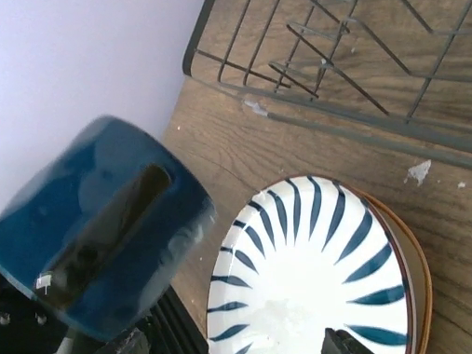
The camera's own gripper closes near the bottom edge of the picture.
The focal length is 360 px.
**Question:** From the wrist cam's point of view, where is the dish rack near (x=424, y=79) relative to the gripper's aim, horizontally and vertically?
Options: 0.14 m to the left / 0.05 m down | 0.14 m to the right / 0.05 m down | 0.14 m to the left / 0.05 m up | 0.14 m to the right / 0.05 m up
**Answer:** 0.14 m to the right / 0.05 m up

**Question:** Does the striped plate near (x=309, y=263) appear on the right-hand side relative to the gripper?
Options: Yes | No
**Answer:** Yes

**Question:** remaining TCP advance to the striped plate?
Options: 0.09 m | 0.16 m
**Answer:** 0.16 m

